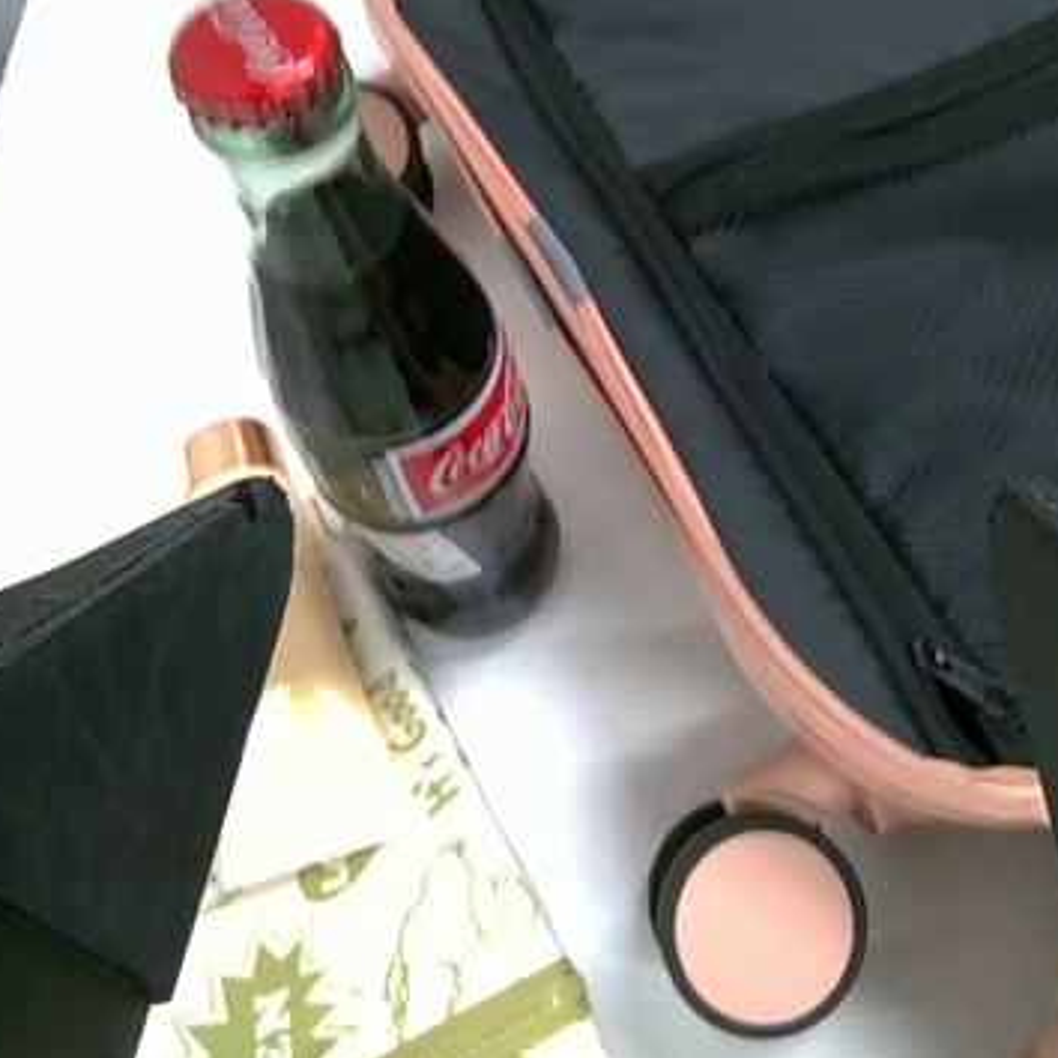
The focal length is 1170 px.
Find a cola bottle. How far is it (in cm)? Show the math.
Position in the image: (390, 369)
Edges: (264, 360), (462, 261)
Apparent size = √((462 - 264)² + (360 - 261)²) = 221 px
Real size ≈ 4.7 cm
Distance = focal length · real size / apparent size = 1170 · 4.7 / 221 = 24.9 cm
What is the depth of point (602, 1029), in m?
0.329
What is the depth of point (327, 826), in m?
0.332
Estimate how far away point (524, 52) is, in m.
0.408
